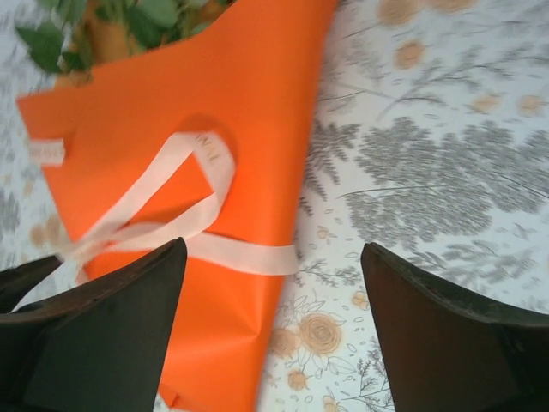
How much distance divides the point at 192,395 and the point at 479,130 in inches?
13.65

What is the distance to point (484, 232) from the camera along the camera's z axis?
0.25m

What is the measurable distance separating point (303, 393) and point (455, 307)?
29.4 centimetres

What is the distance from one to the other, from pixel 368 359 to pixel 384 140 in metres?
0.19

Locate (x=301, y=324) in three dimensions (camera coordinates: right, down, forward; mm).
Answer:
(24, 113, 318)

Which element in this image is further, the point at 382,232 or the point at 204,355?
the point at 204,355

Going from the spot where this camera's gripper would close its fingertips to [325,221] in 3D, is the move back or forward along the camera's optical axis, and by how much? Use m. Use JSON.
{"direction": "forward", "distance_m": 0.153}

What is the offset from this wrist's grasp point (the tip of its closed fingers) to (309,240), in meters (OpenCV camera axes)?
(0.032, 0.014, 0.160)

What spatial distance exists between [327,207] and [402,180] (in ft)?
0.22

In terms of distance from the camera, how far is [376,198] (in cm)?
28.3

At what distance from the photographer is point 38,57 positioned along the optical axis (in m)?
0.34

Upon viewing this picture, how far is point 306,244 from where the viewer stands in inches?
12.22

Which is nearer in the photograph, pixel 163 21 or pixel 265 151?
pixel 265 151

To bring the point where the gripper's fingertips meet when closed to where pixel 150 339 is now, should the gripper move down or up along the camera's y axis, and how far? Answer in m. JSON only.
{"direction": "down", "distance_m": 0.025}

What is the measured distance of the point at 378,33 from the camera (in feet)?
0.90

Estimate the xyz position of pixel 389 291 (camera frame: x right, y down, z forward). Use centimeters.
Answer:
(3.8, 2.9, 11.3)

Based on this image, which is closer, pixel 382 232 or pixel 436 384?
pixel 436 384

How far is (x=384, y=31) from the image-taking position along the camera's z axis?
271 mm

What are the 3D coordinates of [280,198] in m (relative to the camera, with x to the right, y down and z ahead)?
(0.003, -0.005, 0.274)

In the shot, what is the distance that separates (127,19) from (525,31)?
331 mm

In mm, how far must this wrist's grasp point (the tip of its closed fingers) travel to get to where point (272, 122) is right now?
142

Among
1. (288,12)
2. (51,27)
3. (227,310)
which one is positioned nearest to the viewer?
(288,12)

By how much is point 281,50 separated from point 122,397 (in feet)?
0.78

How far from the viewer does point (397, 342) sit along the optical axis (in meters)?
0.11

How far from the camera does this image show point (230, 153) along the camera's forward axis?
0.28 m

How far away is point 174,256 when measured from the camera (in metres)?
0.13

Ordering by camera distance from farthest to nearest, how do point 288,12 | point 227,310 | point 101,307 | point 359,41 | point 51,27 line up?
point 51,27, point 227,310, point 359,41, point 288,12, point 101,307
